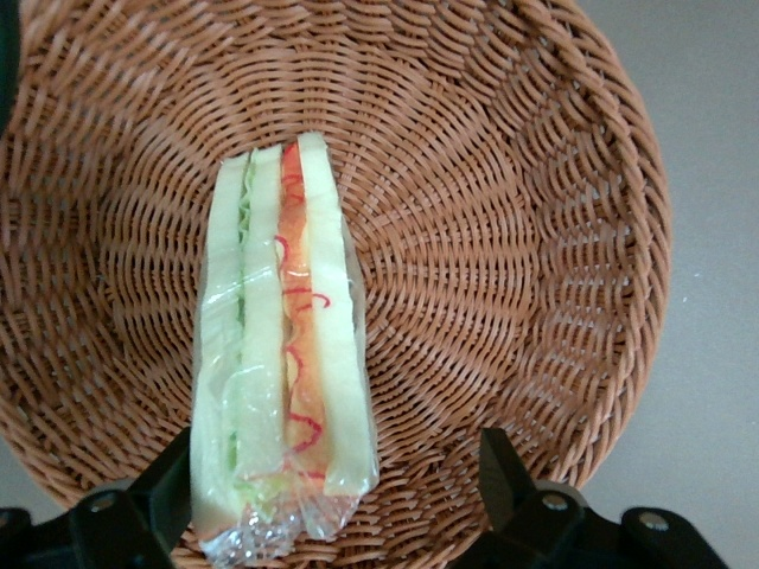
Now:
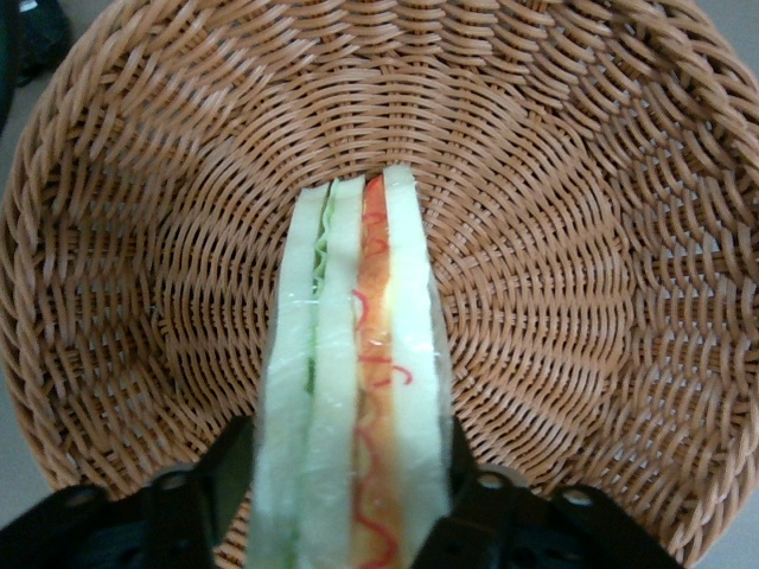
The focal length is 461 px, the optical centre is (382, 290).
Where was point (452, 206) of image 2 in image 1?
[364, 170]
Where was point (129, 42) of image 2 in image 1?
[51, 25]
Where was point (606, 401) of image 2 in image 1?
[520, 346]
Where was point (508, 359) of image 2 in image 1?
[424, 309]
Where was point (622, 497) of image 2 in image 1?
[531, 429]
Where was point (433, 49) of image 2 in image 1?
[341, 28]
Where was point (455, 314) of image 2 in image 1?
[373, 270]
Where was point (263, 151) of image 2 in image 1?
[192, 126]
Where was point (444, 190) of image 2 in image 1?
[356, 155]
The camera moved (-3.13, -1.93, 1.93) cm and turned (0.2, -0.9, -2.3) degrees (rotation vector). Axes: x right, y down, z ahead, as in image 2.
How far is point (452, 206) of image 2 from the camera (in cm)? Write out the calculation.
Match in image 1: (364, 170)
Lens distortion: small
Corrected for the turn = (364, 170) rotated by (-0.2, 0.9, 2.3) degrees = (376, 171)
Parallax in x = 376 - 452 = -76 px
Pixels from centre = 376 - 382 = -6 px
Depth = (focal length · move right - pixels from centre · move ahead) / parallax = (461 · (-3.13) - (-6) · 1.93) / (-76) = (-1442.93 - (-11.58)) / (-76) = -1431.35 / (-76) = 18.8 cm
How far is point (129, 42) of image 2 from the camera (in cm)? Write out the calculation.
Match in image 1: (51, 25)
Lens distortion: small
Corrected for the turn = (51, 25) rotated by (-0.2, 0.9, 2.3) degrees = (73, 17)
Parallax in x = 73 - 129 = -56 px
Pixels from centre = 73 - 382 = -309 px
Depth = (focal length · move right - pixels from centre · move ahead) / parallax = (461 · (-3.13) - (-309) · 1.93) / (-56) = (-1442.93 - (-596.37)) / (-56) = -846.56 / (-56) = 15.1 cm
